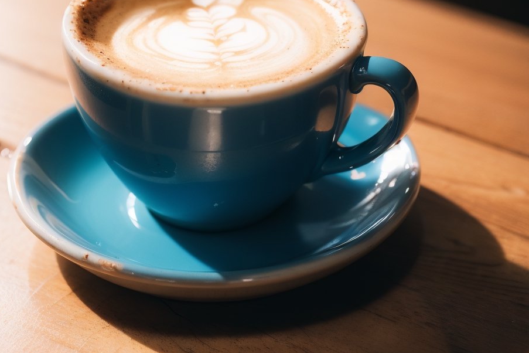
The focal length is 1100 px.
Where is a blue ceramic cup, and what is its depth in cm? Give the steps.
Pixel: (233, 124)
Edge pixels: (82, 119), (413, 116)
Apparent size = √((413 − 82)² + (119 − 116)²) = 331 px
True size ≈ 11.5 cm
Depth = focal length × true size / apparent size = 1100 × 11.5 / 331 = 38.2 cm
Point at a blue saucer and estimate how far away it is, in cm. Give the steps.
Pixel: (206, 259)
Edge pixels: (17, 211), (395, 226)
Apparent size = √((395 − 17)² + (226 − 211)²) = 378 px
True size ≈ 13.8 cm
Depth = focal length × true size / apparent size = 1100 × 13.8 / 378 = 40.2 cm
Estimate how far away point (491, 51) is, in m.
0.54
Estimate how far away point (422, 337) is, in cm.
36.9
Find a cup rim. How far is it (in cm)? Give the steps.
Pixel: (218, 95)
Edge pixels: (64, 40), (367, 33)
Apparent size = √((367 − 64)² + (40 − 33)²) = 303 px
True size ≈ 10.4 cm
Depth = focal length × true size / apparent size = 1100 × 10.4 / 303 = 37.8 cm
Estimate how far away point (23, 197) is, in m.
0.40
